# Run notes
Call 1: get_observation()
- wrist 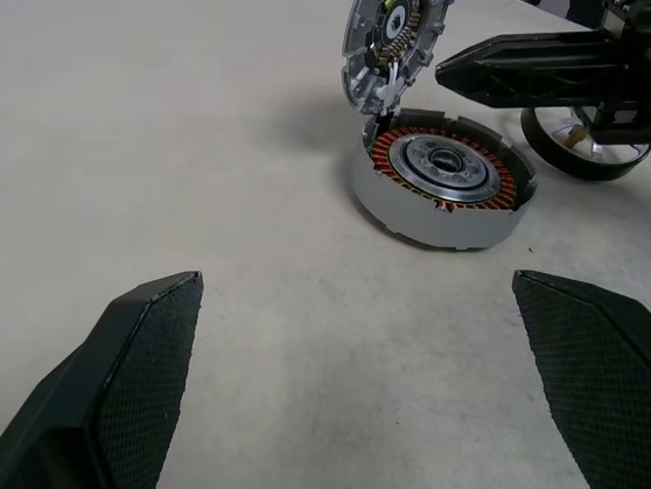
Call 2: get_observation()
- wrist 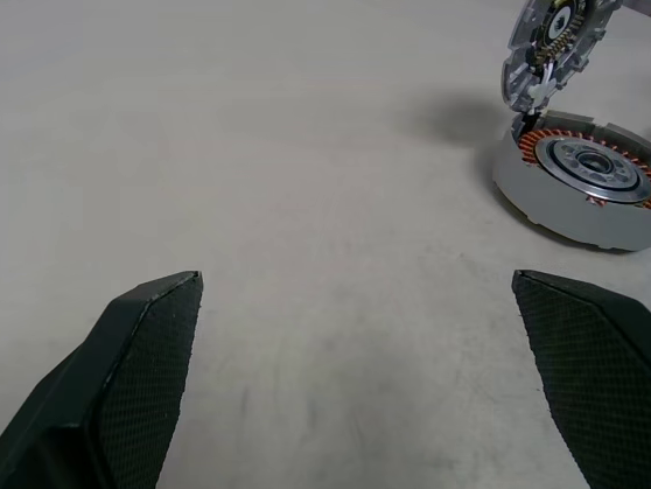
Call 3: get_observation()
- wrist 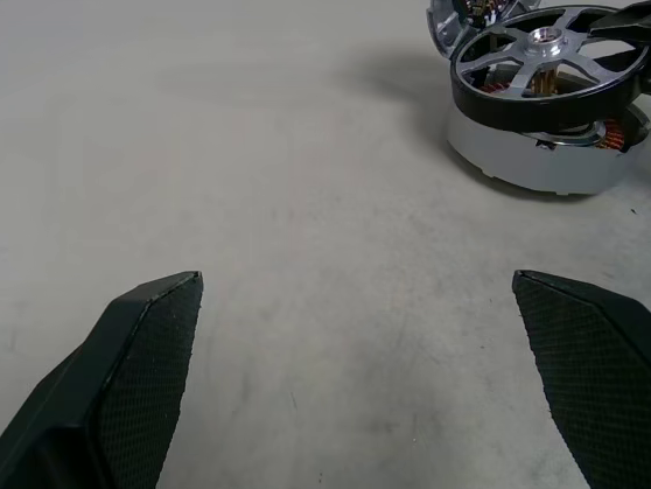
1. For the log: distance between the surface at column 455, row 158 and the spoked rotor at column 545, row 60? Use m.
0.048
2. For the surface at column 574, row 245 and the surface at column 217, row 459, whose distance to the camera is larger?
surface at column 574, row 245
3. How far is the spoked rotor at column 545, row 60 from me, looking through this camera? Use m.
0.175
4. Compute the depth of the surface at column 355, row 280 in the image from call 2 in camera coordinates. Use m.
0.153
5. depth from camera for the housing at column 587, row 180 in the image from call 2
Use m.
0.187
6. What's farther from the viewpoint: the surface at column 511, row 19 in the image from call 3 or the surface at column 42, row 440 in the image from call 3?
surface at column 511, row 19 in the image from call 3
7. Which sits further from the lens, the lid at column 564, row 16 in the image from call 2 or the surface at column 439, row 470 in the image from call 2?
lid at column 564, row 16 in the image from call 2
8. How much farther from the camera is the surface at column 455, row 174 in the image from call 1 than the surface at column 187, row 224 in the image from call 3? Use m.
0.039
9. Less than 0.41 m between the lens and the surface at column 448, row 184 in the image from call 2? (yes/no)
Yes.
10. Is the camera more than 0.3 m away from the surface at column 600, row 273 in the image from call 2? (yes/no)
No.
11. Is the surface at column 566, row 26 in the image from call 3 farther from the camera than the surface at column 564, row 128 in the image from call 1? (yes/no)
No.
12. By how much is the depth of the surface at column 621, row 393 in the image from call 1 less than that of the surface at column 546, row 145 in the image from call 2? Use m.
0.134
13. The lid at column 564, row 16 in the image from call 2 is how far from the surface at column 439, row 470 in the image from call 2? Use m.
0.175
